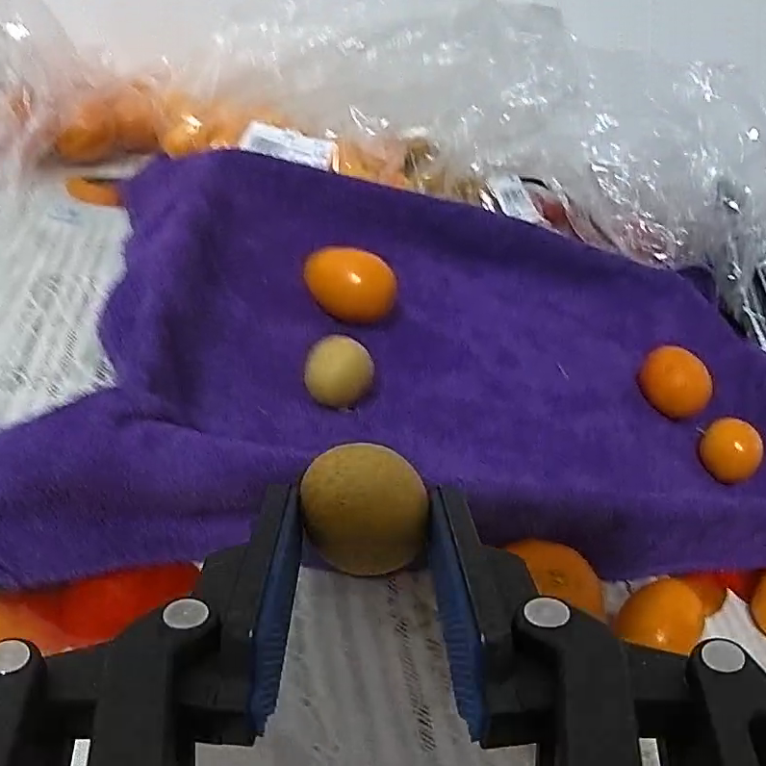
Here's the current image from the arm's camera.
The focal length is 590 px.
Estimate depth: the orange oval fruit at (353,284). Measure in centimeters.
24.8
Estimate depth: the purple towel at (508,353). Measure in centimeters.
28.4
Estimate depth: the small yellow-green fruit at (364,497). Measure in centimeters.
11.4
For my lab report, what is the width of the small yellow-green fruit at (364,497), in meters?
0.025
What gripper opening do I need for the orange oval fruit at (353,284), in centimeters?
3.8
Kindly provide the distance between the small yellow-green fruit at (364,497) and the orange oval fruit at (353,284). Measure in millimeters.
145
